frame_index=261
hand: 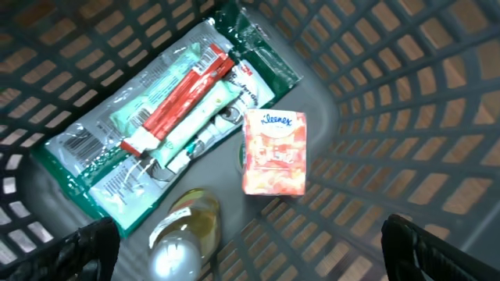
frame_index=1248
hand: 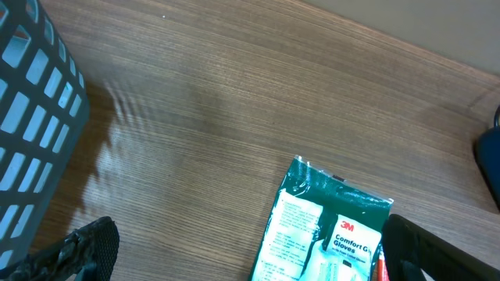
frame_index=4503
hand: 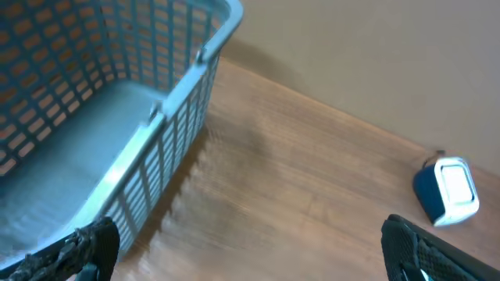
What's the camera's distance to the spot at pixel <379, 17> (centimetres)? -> 49.5
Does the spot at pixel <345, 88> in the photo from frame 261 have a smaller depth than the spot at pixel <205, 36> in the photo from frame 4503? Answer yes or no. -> yes
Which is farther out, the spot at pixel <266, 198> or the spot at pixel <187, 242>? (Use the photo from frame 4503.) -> spot at pixel <266, 198>
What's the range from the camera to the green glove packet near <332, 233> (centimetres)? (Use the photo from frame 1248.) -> 28.6
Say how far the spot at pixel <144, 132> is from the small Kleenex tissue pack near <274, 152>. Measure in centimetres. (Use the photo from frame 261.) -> 14.5
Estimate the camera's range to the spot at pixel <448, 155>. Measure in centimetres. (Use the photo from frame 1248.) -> 36.1
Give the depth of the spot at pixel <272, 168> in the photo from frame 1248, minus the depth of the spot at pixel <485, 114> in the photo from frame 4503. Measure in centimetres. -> -24.4
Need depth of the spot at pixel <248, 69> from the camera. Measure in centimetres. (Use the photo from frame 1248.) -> 34.5
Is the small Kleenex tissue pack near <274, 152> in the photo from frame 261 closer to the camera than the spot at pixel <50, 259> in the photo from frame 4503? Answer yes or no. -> no
